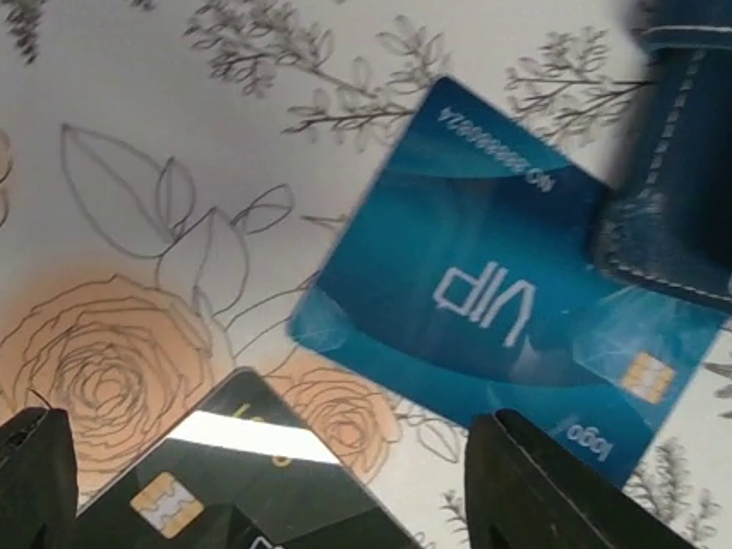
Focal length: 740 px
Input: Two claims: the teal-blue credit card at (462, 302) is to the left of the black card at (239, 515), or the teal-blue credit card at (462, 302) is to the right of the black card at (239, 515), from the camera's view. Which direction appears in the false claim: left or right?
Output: left
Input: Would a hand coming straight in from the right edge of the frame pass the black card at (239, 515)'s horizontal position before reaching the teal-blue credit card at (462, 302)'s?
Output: no
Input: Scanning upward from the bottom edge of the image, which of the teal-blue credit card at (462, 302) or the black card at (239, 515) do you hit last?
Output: the teal-blue credit card
